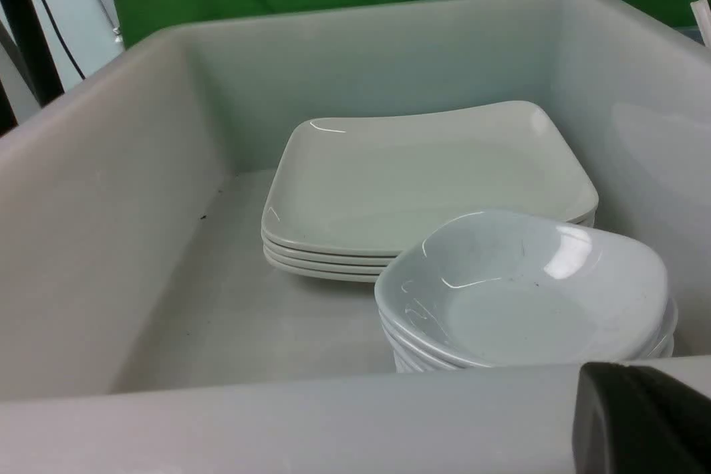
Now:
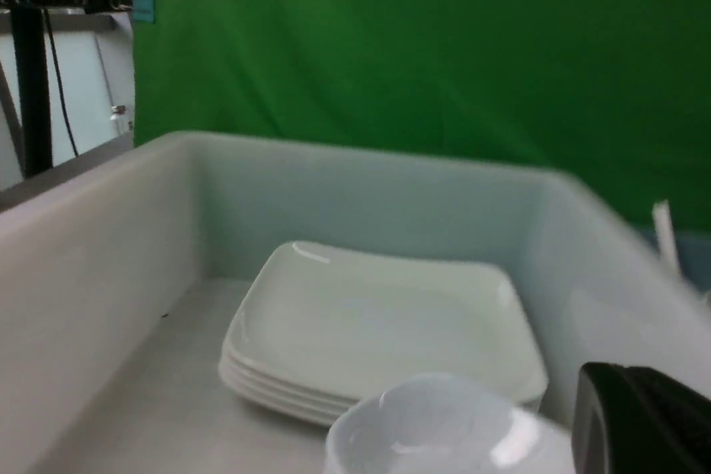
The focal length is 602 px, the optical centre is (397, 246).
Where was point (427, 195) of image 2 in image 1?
[438, 38]
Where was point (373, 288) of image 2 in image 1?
[402, 148]
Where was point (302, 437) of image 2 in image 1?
[363, 298]
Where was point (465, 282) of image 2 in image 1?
[496, 123]
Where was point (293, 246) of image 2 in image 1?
[311, 124]
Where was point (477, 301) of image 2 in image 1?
[512, 139]
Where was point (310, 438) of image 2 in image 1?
[369, 297]
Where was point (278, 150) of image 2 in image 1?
[271, 24]
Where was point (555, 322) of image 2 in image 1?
[598, 142]
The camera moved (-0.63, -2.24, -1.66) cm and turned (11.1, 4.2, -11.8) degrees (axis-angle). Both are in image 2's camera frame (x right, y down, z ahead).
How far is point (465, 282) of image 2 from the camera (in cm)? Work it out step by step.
Match in image 1: (496, 123)
Lens distortion: small
With the camera's turn undone = (496, 123) rotated by (-11.1, -4.2, 11.8) degrees = (461, 259)
Shift in y = 259 − 282 = -23 px
Pixels from centre = 259 − 246 = 13 px
Depth = (focal length × move down − pixels from centre × move ahead) ÷ shift = (602 × (-2.24) − 13 × (-1.66)) ÷ (-23) = (-1348.48 − (-21.58)) ÷ (-23) = -1326.9 ÷ (-23) = 57.7 cm
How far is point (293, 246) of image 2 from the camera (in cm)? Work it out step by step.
Match in image 1: (311, 124)
Lens distortion: small
With the camera's turn undone = (311, 124) rotated by (-11.1, -4.2, 11.8) degrees = (283, 222)
Shift in y = 222 − 246 = -24 px
Pixels from centre = 222 − 246 = -24 px
Depth = (focal length × move down − pixels from centre × move ahead) ÷ shift = (602 × (-2.24) − (-24) × (-1.66)) ÷ (-24) = (-1348.48 − 39.84) ÷ (-24) = -1388.32 ÷ (-24) = 57.8 cm
